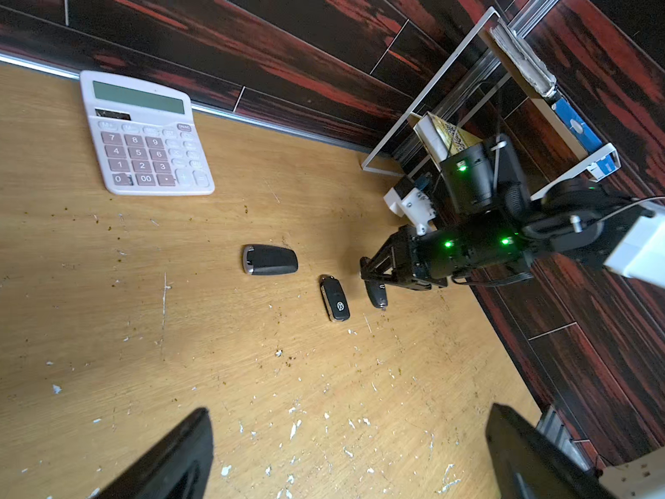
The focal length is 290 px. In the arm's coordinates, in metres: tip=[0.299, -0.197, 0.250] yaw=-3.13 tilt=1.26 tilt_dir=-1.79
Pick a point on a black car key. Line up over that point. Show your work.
Black car key: pixel (335, 300)
Spot straight below the gripper: (184, 485)
Error right in the picture ≈ 0.133 m
Error up in the picture ≈ 0.211 m
Picture right, in the arm's axes = (cos(yaw), sin(yaw)) = (cos(-3.13), sin(-3.13)) = (-1.000, -0.012)
Picture up, in the arm's axes = (-sin(yaw), cos(yaw)) = (0.012, -1.000)
Move = error right × picture right + error up × picture up = 0.133 × (-1.000, -0.012) + 0.211 × (0.012, -1.000) = (-0.130, -0.213) m
Target = tip + move = (0.299, -0.197) + (-0.130, -0.213) = (0.169, -0.410) m
Distance to move = √((-0.130)² + (-0.213)²) = 0.250 m
Already lined up (within 0.02 m)? 0.250 ≥ 0.02, so no
